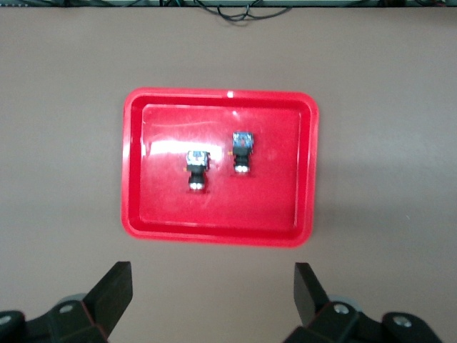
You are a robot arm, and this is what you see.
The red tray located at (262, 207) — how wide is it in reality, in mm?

330 millimeters

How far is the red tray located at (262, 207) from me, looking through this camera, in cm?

50.1 centimeters

